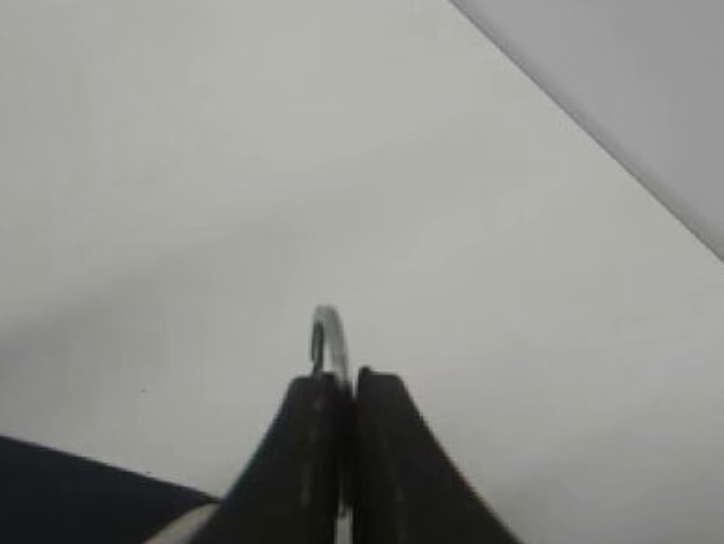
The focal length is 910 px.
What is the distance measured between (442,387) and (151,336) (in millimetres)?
120

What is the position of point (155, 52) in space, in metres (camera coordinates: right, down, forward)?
(-0.104, -0.110, 0.454)

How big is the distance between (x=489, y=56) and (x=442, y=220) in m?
0.10

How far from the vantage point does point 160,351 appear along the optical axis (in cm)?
36.8

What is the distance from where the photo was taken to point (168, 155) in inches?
16.57

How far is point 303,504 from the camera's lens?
8.6cm

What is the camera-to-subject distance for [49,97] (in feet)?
1.44

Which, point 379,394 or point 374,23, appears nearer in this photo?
point 379,394

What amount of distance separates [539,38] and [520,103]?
31mm

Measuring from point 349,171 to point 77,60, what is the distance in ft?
0.50

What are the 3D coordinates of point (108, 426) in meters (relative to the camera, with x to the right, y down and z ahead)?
(-0.097, 0.059, 0.350)

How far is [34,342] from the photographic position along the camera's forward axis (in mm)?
369

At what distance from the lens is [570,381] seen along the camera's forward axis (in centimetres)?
35.8

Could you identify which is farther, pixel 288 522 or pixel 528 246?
pixel 528 246

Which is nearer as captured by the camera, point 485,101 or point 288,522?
point 288,522

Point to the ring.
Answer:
(327, 336)

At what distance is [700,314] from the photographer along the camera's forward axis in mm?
375

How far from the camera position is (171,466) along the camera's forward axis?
1.122 ft
